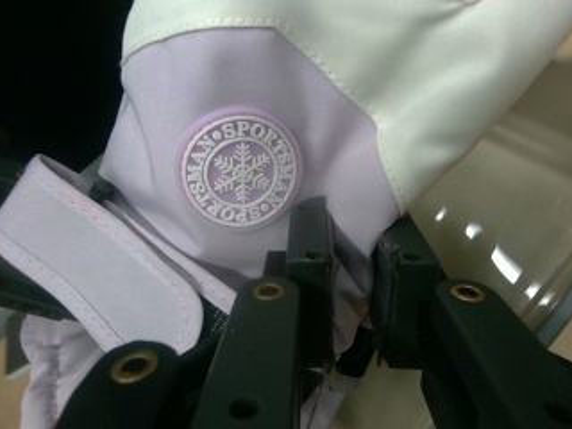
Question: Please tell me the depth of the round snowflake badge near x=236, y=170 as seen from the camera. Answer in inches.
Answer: ~3.5 in

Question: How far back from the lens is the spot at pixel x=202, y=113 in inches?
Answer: ~3.4 in

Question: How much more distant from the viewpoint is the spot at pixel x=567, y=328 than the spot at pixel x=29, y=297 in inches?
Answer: ~2.2 in

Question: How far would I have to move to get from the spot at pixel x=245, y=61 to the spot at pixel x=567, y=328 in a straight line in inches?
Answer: ~7.5 in

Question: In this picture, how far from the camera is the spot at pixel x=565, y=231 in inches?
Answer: ~7.6 in

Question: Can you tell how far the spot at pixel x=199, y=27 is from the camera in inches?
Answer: ~3.2 in

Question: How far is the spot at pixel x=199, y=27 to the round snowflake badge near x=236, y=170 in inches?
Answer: ~1.2 in

